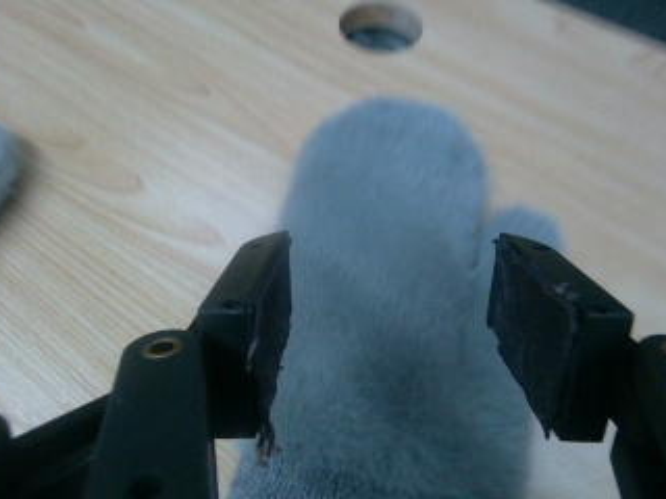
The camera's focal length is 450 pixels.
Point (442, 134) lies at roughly 21.7 cm from the camera.
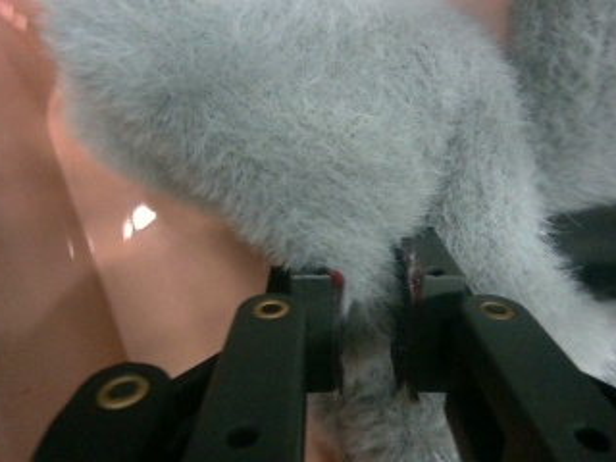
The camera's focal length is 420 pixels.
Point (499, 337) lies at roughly 6.2 cm from the camera.
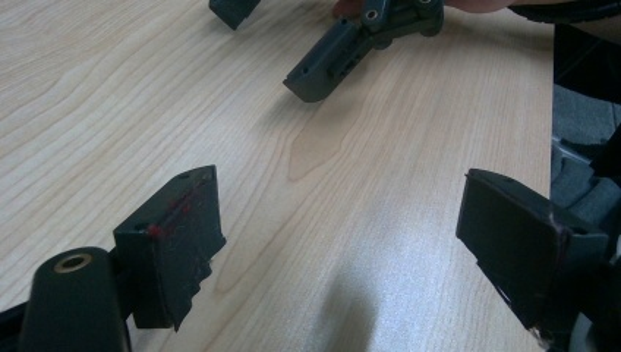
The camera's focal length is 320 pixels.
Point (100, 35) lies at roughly 18.5 cm from the camera.
